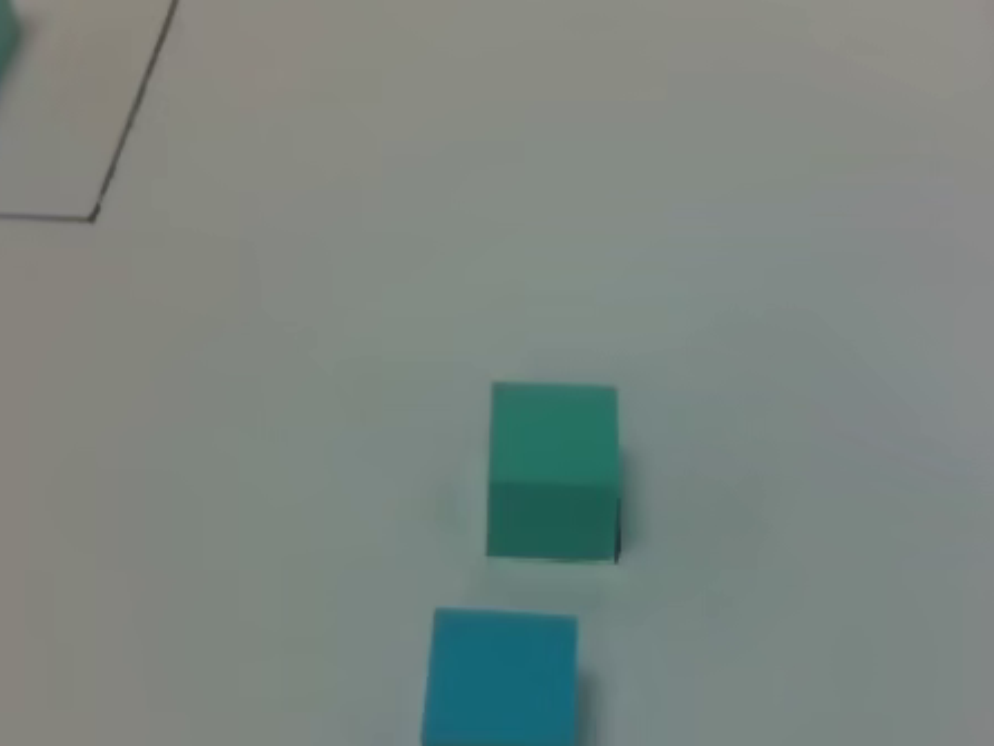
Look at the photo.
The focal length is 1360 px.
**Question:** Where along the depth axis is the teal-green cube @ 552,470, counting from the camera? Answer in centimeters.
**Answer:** Roughly 41.4 cm.

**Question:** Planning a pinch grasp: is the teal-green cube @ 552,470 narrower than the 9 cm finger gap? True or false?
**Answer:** True.

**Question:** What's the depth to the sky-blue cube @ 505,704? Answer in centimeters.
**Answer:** Roughly 36.5 cm.

